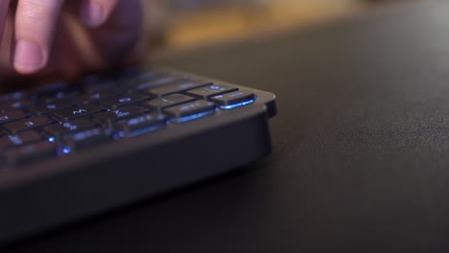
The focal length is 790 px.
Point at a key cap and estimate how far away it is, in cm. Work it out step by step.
Position in the image: (177, 87)
Opposite edges: (147, 91), (209, 81)
Apparent span = √((209 − 147)² + (91 − 81)²) = 63 px
Real span ≈ 2.6 cm
Depth = focal length × real span / apparent span = 790 × 2.6 / 63 = 32.6 cm
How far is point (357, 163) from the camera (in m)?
0.27
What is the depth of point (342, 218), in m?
0.24
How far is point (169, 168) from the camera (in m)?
0.26
